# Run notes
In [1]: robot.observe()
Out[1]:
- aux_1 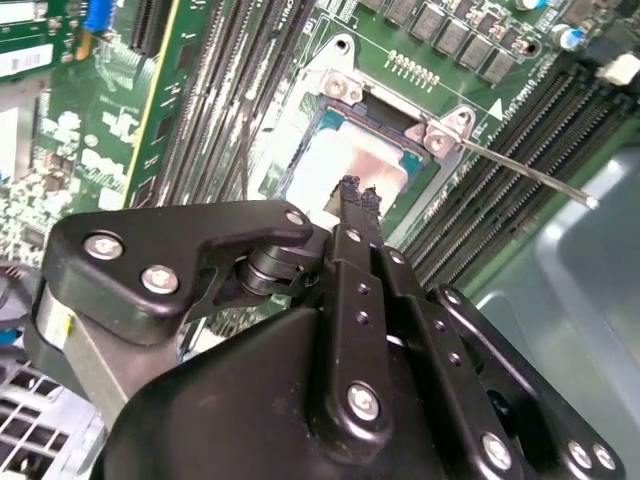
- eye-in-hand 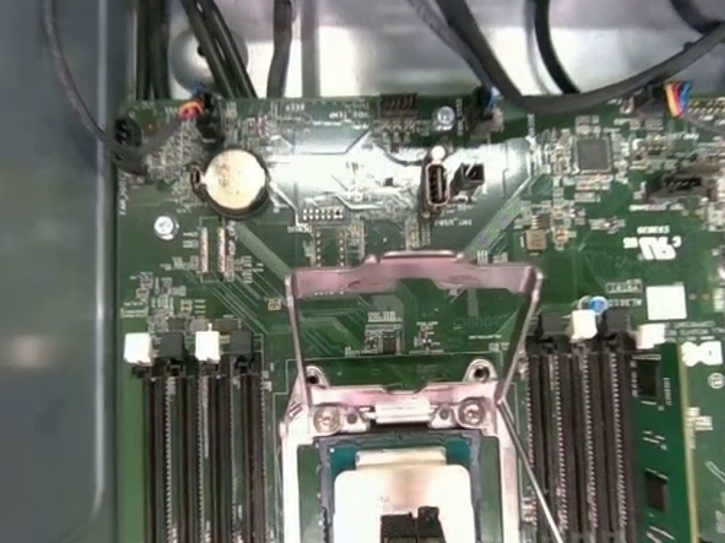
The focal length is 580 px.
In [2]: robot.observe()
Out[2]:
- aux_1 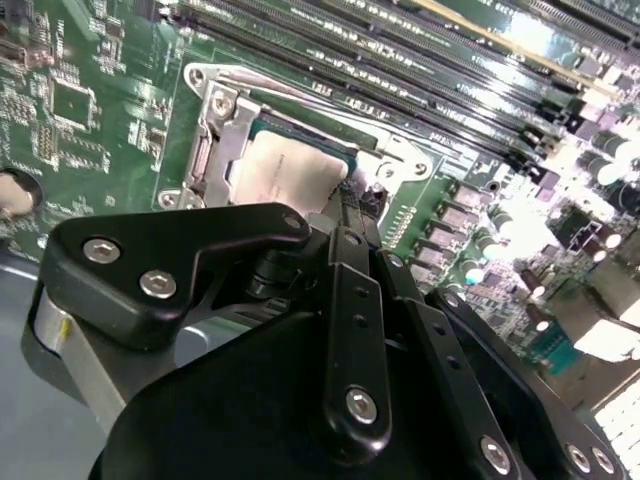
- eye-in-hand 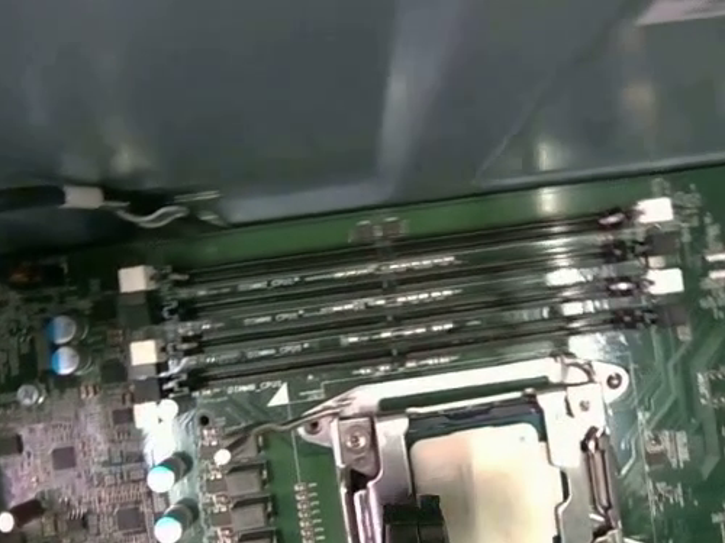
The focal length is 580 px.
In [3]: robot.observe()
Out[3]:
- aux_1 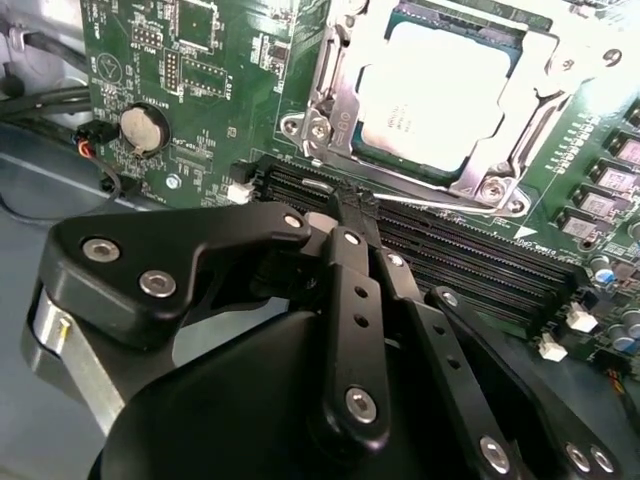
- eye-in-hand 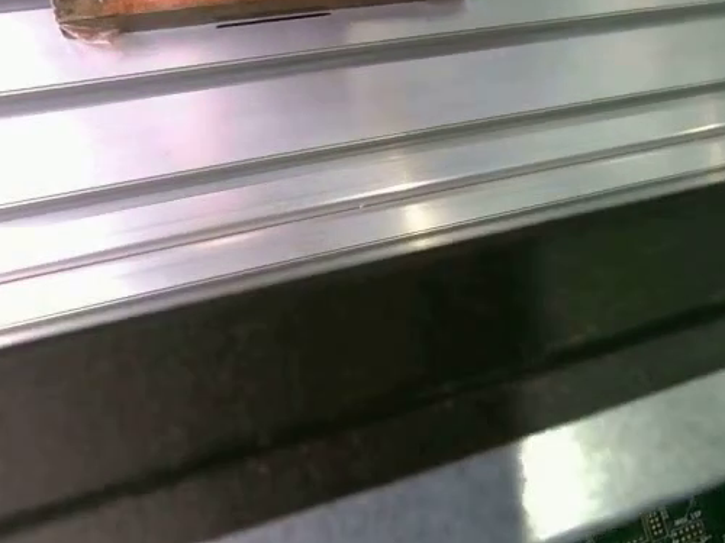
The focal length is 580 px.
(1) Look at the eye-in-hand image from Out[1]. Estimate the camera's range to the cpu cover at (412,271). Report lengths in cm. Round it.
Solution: Maybe 19cm.
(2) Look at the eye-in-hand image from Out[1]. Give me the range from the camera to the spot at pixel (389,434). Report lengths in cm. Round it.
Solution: Estimated at 18cm.
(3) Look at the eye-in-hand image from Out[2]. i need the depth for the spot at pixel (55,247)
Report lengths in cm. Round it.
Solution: The spot at pixel (55,247) sits about 17cm away.
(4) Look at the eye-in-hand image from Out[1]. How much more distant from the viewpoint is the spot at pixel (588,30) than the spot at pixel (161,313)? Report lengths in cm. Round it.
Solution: The spot at pixel (588,30) sits 3cm further back.
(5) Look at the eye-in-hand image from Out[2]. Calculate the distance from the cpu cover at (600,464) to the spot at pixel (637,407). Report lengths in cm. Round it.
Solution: That's roughly 2cm.
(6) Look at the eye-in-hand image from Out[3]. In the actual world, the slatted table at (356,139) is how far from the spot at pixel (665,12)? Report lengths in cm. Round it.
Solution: I get 16cm.
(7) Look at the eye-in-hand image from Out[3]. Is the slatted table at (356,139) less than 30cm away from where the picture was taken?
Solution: Yes
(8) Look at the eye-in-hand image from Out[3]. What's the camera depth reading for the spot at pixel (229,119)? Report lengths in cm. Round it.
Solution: Estimated at 21cm.
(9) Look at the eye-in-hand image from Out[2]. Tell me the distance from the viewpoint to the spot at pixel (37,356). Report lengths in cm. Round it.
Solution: It's roughly 17cm from the lens.
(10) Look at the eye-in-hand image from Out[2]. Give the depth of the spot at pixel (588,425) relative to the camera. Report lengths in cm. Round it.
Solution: Close to 17cm.
